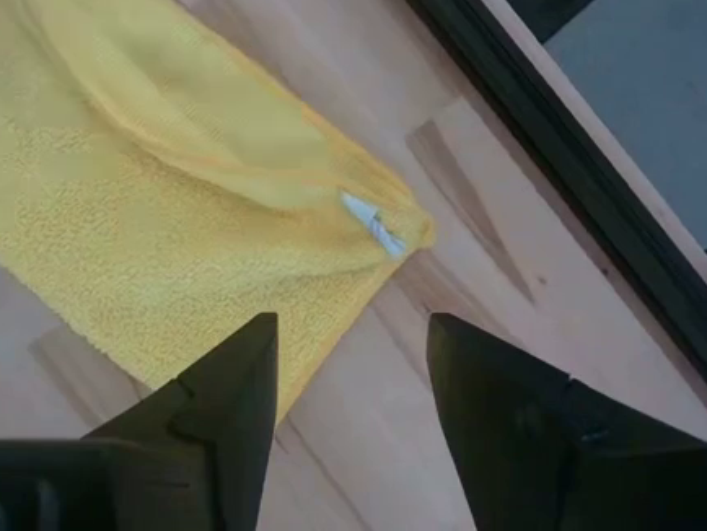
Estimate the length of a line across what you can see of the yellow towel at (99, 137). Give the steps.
Physical span ≈ 14.7 cm
Endpoints: (0, 261), (194, 20)
Apparent span = √((194 − 0)² + (261 − 20)²) = 309 px
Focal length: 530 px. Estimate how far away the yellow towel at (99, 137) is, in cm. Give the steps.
Distance from the camera = focal length × physical span / apparent span = 530 × 14.7 / 309 = 25.2 cm
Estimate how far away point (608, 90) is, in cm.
119.4
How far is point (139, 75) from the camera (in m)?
0.25
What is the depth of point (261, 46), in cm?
26.3
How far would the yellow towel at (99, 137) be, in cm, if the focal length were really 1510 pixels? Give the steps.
Distance from the camera = focal length × physical span / apparent span = 1510 × 14.7 / 309 = 71.8 cm
